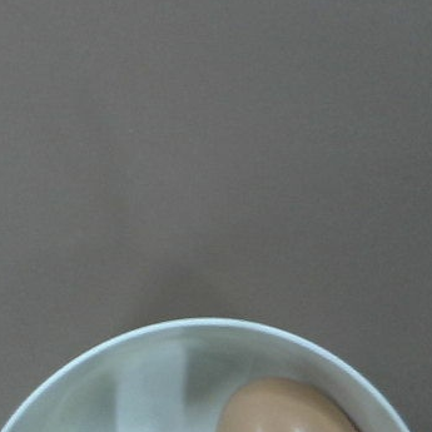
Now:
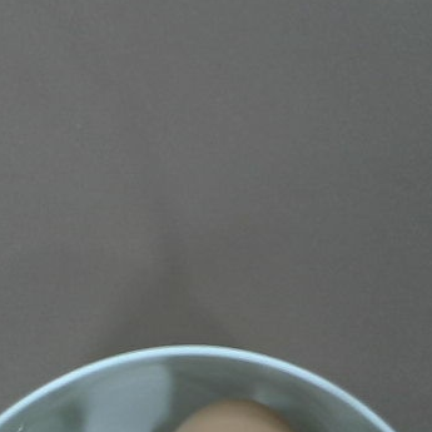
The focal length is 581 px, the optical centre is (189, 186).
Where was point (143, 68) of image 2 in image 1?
[173, 84]
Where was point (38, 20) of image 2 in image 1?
[83, 42]
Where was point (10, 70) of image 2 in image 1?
[59, 85]
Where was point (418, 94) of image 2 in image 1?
[412, 107]
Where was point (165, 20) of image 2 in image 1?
[193, 43]
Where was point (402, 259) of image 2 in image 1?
[397, 251]
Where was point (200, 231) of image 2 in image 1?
[222, 224]
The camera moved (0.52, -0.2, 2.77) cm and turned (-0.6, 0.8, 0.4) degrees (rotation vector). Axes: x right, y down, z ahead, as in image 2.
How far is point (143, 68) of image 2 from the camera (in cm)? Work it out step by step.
In image 1: (173, 84)
Lens distortion: small
Without the rotation = (173, 84) rotated by (0.6, -0.8, -0.4) degrees = (164, 78)
Disparity in x = 164 - 143 = 21 px
Pixels from centre = 164 - 189 = -25 px
Depth = (focal length * move right - pixels from centre * move ahead) / disparity = (581 * 0.52 - (-25) * 2.77) / 21 = (302.12 - (-69.25)) / 21 = 371.37 / 21 = 17.7 cm
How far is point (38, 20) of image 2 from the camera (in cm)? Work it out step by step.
In image 1: (83, 42)
Lens distortion: small
Without the rotation = (83, 42) rotated by (0.6, -0.8, -0.4) degrees = (73, 36)
Disparity in x = 73 - 38 = 35 px
Pixels from centre = 73 - 189 = -116 px
Depth = (focal length * move right - pixels from centre * move ahead) / disparity = (581 * 0.52 - (-116) * 2.77) / 35 = (302.12 - (-321.32)) / 35 = 623.44 / 35 = 17.8 cm
